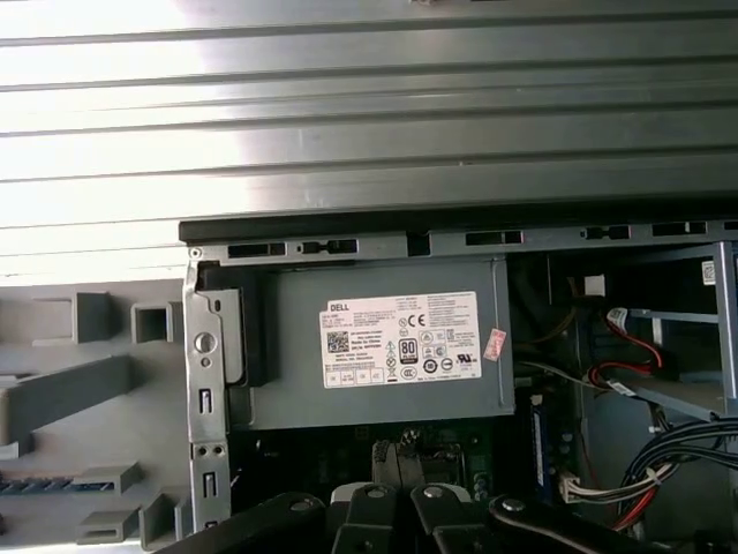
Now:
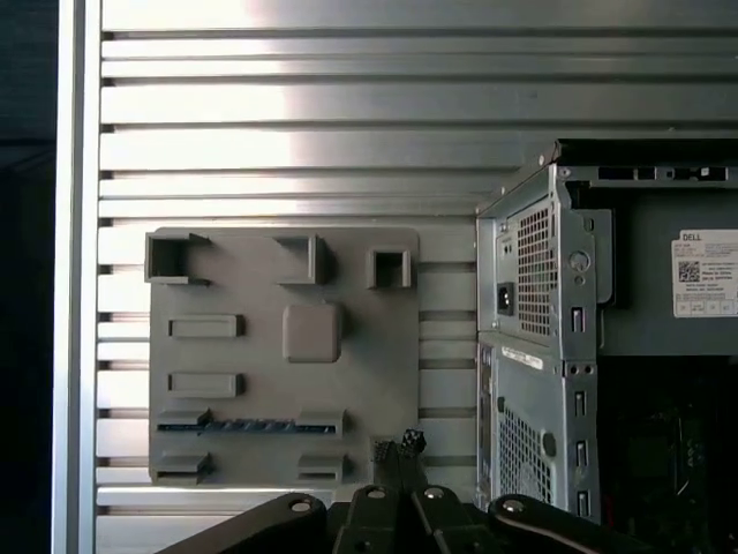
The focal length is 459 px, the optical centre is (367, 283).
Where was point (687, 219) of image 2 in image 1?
[335, 289]
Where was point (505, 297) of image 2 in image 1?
hidden
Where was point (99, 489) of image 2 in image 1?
out of view
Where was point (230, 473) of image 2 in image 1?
[19, 534]
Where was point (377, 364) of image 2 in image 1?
[166, 415]
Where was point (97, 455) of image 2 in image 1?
out of view
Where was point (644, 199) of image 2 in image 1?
[287, 271]
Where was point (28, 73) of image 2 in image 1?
out of view
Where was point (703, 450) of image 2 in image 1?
[490, 484]
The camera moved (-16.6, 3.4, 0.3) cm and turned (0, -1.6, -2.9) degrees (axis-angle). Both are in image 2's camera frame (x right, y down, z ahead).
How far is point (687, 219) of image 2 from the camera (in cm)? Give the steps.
In image 1: (335, 289)
Lens distortion: small
Corrected for the turn = (335, 289) rotated by (0, 1.6, 2.9) degrees = (348, 288)
Shift in x = 348 - 687 = -339 px
Pixels from centre = 348 - 367 = -19 px
Depth = (focal length × move right - pixels from centre × move ahead) / shift = (459 × (-16.6) - (-19) × 0.3) / (-339) = (-7619.4 - (-5.7)) / (-339) = -7613.7 / (-339) = 22.5 cm
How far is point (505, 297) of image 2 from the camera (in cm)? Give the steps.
In image 1: hidden, so can't triangulate
Depth ≈ 33.7 cm
